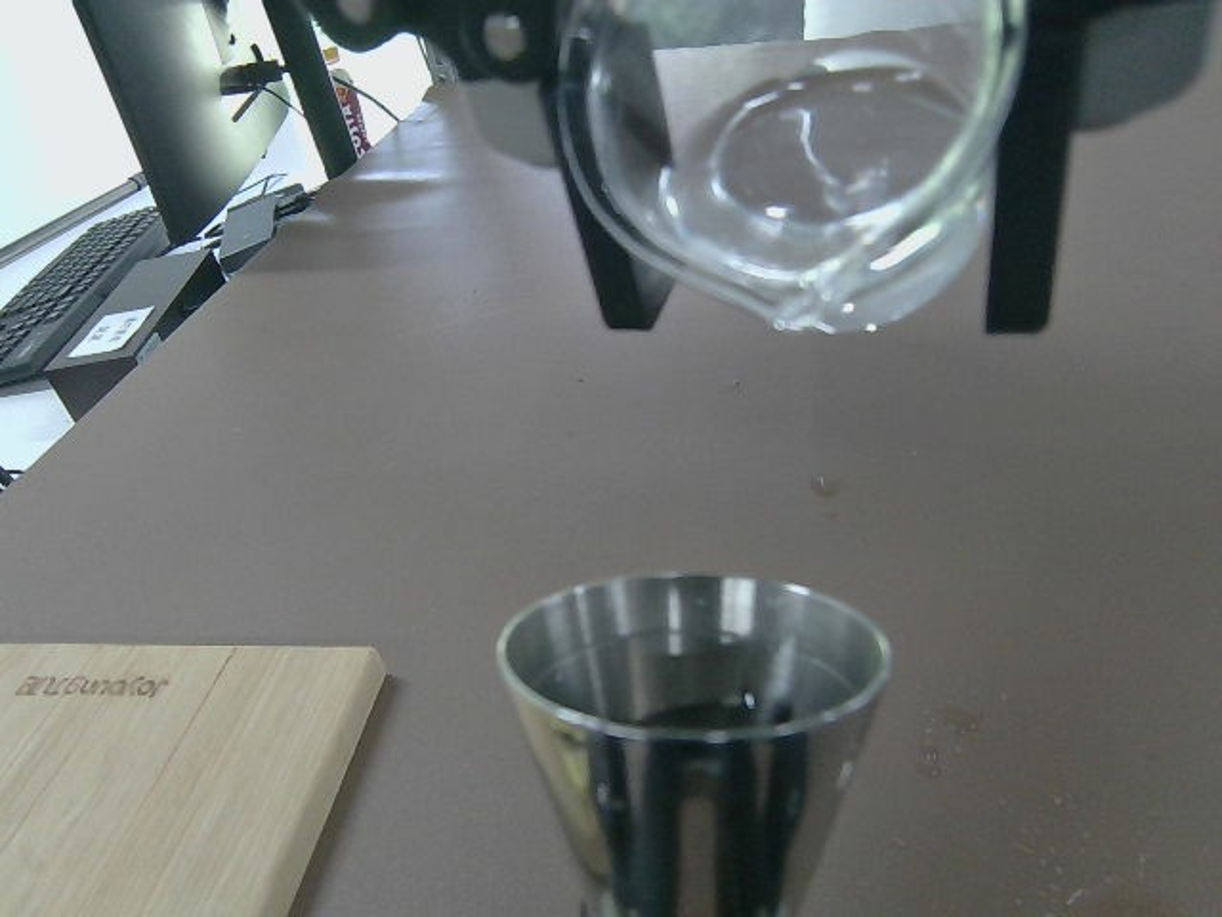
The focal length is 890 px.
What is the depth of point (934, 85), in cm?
9.4
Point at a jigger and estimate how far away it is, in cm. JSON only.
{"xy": [694, 705], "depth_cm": 12.7}
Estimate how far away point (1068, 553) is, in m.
0.369
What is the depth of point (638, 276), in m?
0.124
